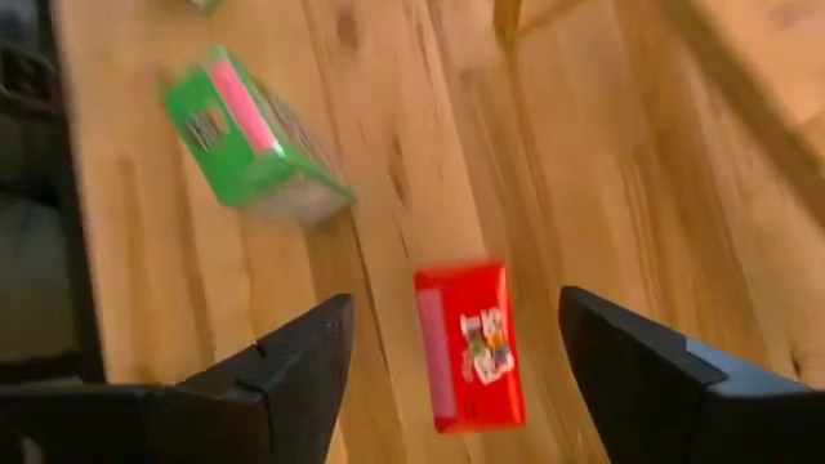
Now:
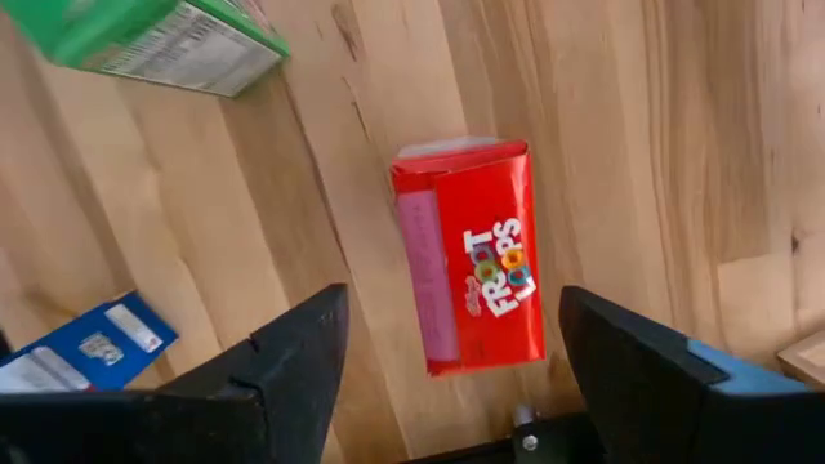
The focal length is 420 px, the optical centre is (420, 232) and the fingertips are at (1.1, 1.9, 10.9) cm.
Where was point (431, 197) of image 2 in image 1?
[439, 293]
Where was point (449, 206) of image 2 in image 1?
[450, 298]
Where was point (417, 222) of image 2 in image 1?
[429, 310]
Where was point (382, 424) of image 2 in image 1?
out of view
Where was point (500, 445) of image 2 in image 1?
out of view
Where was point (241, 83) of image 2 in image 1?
[320, 218]
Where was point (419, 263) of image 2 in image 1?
[430, 341]
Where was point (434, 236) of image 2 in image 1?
[440, 320]
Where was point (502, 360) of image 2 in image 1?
[490, 420]
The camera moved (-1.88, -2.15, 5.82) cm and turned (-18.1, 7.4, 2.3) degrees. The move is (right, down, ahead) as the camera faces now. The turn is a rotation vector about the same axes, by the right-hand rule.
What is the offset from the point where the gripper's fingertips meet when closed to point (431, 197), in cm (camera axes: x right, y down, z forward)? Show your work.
In image 1: (439, 293)
Lens distortion: small
With the camera's turn undone = (439, 293) rotated by (18.1, -7.4, -2.3) degrees = (384, 159)
Parallax in x = 384 - 431 = -47 px
Pixels from centre = 384 - 420 = -36 px
Depth = (focal length * move right - pixels from centre * move ahead) / parallax = (420 * (-1.88) - (-36) * 5.82) / (-47) = (-789.6 - (-209.52)) / (-47) = -580.08 / (-47) = 12.3 cm
Right of the camera = (x - centre x) * depth / focal length = (431 - 420) * 12.3 / 420 = 0.3 cm
Down from the camera = (y - centre y) * depth / focal length = (197 - 232) * 12.3 / 420 = -1.0 cm
Offset = (right, down, depth) - fingertips = (0.3, -1.0, 12.3) - (1.1, 1.9, 10.9) = (-0.8, -2.9, 1.4) cm
Would the fingertips close on that exact spot? no
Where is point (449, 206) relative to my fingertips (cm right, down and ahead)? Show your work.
In image 1: (450, 298)
Lens distortion: small
With the camera's turn undone = (450, 298) rotated by (18.1, -7.4, -2.3) degrees = (395, 164)
Parallax in x = 395 - 449 = -54 px
Pixels from centre = 395 - 420 = -25 px
Depth = (focal length * move right - pixels from centre * move ahead) / parallax = (420 * (-1.88) - (-25) * 5.82) / (-54) = (-789.6 - (-145.5)) / (-54) = -644.1 / (-54) = 11.9 cm
Right of the camera = (x - centre x) * depth / focal length = (449 - 420) * 11.9 / 420 = 0.8 cm
Down from the camera = (y - centre y) * depth / focal length = (206 - 232) * 11.9 / 420 = -0.7 cm
Offset = (right, down, depth) - fingertips = (0.8, -0.7, 11.9) - (1.1, 1.9, 10.9) = (-0.3, -2.6, 1.0) cm
Would the fingertips close on that exact spot? no
